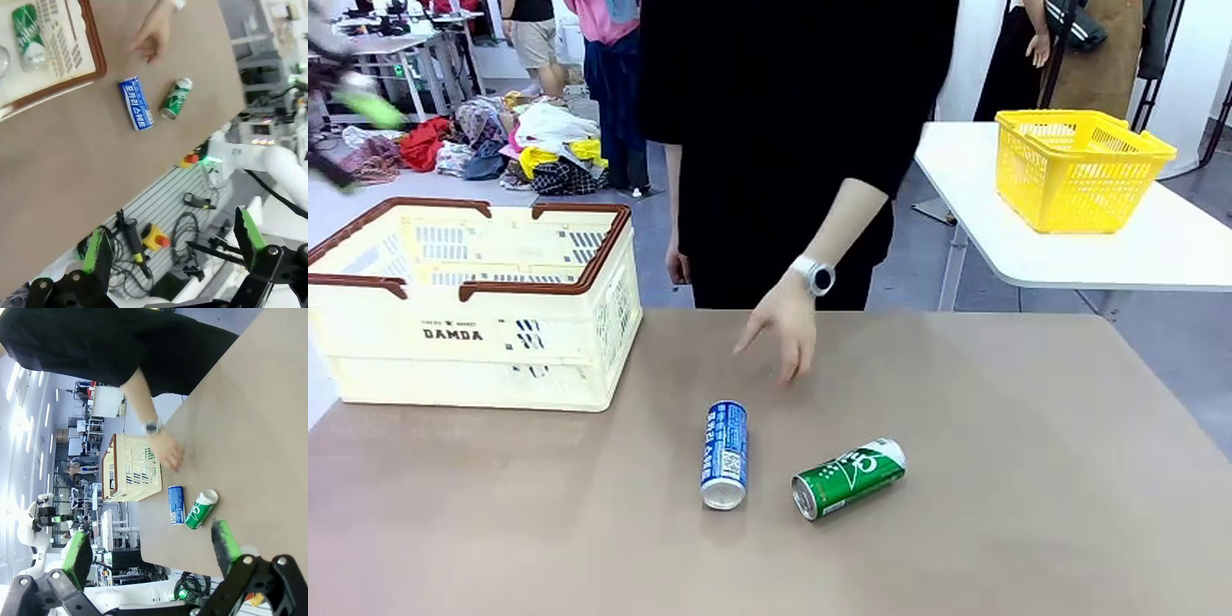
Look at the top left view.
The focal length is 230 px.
- Report the depth value at the spot at 13,273.
A: 41.0 centimeters B: 19.4 centimeters C: 28.2 centimeters
- A
- For this image, determine the depth of the cream Shopping basket seen at 88,44.
A: 11.3 centimeters B: 30.0 centimeters C: 18.4 centimeters
- B
- At what distance from the camera does the spot at 15,217 appear?
A: 20.0 centimeters B: 87.3 centimeters C: 41.8 centimeters
- C
- How far are the green can seen at 174,97 and the blue can seen at 137,103 from each other?
A: 8.1 centimeters B: 14.1 centimeters C: 24.6 centimeters
- B
- How far is the blue can seen at 137,103 from where the picture was taken?
A: 38.5 centimeters B: 81.0 centimeters C: 55.8 centimeters
- C
